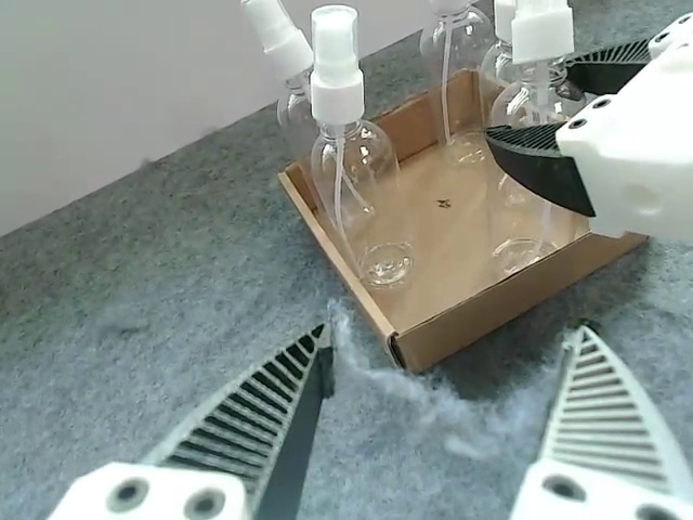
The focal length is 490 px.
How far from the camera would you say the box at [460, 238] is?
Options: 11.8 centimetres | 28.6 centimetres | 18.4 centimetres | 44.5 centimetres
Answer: 28.6 centimetres
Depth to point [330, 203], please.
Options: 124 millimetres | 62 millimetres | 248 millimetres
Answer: 248 millimetres
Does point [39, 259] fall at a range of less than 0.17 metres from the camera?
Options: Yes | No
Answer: No
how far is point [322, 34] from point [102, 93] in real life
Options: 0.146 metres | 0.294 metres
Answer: 0.294 metres
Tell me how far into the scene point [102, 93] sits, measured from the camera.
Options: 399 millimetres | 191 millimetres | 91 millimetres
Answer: 399 millimetres
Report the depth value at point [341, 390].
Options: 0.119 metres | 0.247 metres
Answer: 0.247 metres
